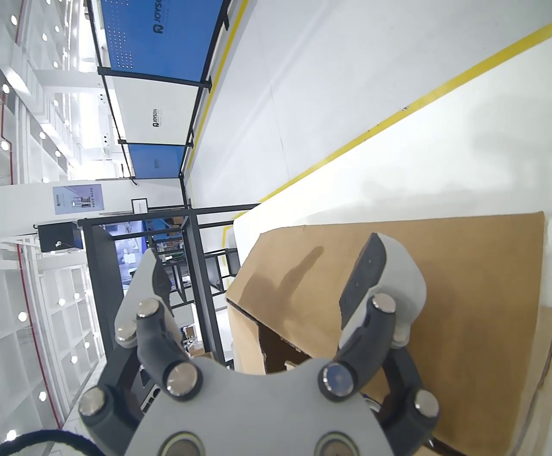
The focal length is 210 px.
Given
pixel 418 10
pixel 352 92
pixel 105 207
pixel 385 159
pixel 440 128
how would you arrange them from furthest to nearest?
pixel 105 207 → pixel 352 92 → pixel 418 10 → pixel 385 159 → pixel 440 128

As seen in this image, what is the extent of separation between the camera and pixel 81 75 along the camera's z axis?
3.437 m

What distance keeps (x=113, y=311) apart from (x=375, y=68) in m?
1.360

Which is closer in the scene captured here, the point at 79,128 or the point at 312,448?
the point at 312,448

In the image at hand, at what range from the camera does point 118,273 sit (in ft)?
2.791

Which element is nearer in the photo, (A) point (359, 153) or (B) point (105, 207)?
(A) point (359, 153)

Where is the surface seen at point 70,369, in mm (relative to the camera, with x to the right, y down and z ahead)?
(-4010, 2956, 3880)

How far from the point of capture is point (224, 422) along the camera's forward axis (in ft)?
0.163

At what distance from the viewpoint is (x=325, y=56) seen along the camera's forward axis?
3.444 feet

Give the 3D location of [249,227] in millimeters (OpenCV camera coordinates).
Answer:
(-63, 15, 650)

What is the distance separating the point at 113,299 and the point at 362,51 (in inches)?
55.48

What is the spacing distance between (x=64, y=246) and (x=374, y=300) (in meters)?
3.911

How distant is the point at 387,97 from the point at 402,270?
985 millimetres

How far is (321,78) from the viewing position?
3.558ft

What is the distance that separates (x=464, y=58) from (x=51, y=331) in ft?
20.638

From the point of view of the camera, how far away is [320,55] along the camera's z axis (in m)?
1.079

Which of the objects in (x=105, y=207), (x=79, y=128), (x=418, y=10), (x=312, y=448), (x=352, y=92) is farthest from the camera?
(x=79, y=128)

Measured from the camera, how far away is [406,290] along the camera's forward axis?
74 millimetres

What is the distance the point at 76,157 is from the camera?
407.6 cm

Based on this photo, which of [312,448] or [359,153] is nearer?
[312,448]

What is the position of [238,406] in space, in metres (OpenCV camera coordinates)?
(-0.008, 0.048, 0.052)

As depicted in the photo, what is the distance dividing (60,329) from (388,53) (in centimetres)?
628.0

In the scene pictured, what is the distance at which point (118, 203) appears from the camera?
9.199 ft
